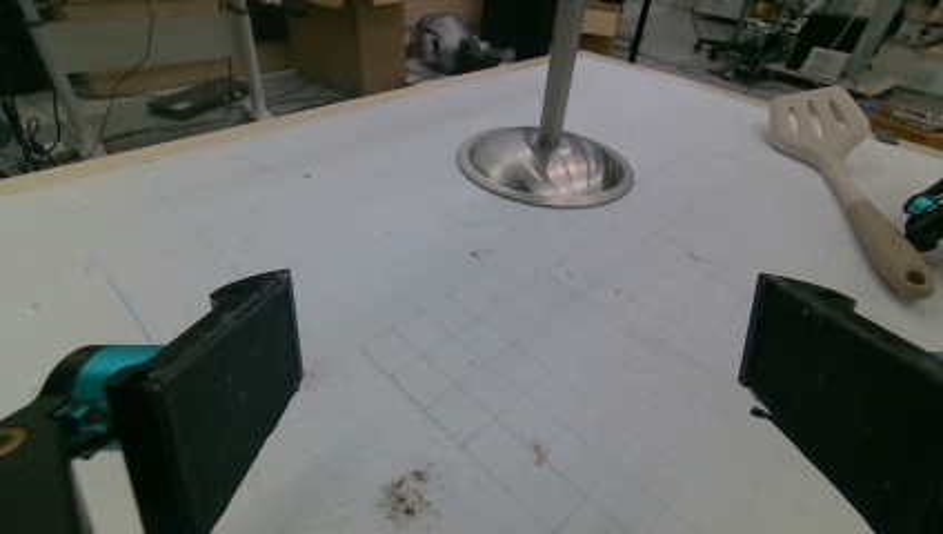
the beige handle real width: 2.6 cm
